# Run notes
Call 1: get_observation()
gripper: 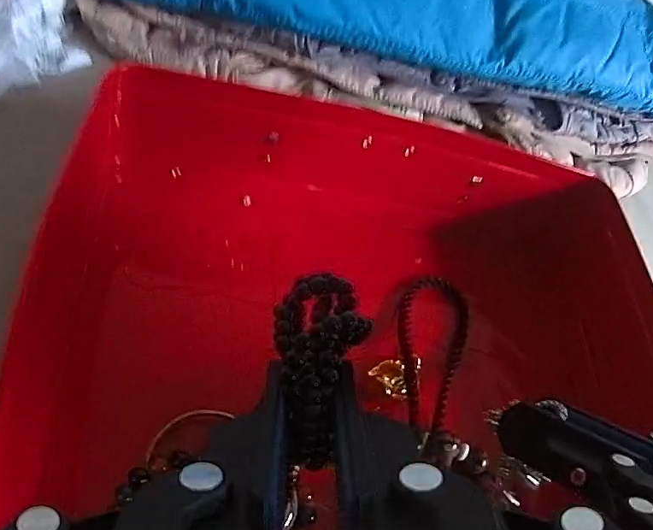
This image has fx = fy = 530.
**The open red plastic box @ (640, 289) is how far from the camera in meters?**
0.218

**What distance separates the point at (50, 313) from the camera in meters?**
0.148

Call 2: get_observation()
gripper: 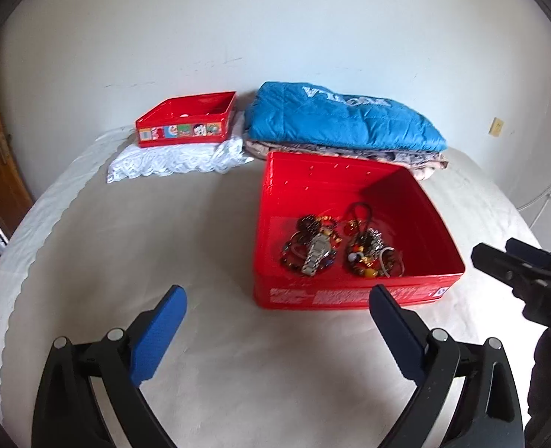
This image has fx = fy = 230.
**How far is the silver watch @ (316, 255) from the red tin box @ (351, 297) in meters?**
0.074

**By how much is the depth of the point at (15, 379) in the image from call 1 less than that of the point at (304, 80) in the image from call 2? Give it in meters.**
0.470

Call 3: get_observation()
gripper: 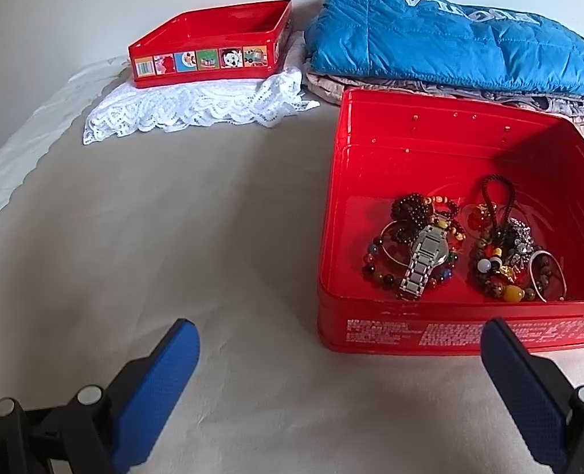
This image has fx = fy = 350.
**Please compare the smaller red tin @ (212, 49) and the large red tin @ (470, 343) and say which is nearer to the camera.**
large red tin

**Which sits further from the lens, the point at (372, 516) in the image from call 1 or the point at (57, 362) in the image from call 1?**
point at (57, 362) in the image from call 1

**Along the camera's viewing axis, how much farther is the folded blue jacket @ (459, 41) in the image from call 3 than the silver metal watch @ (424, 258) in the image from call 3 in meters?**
0.110

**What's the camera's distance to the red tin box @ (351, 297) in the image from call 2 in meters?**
0.215

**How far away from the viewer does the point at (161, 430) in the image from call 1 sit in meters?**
0.179

